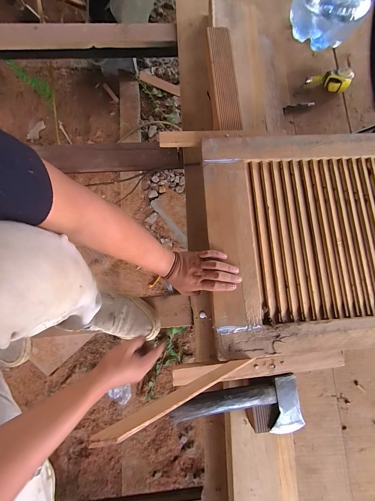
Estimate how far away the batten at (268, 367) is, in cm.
43.5
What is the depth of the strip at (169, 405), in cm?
33.1
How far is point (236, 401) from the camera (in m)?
0.416
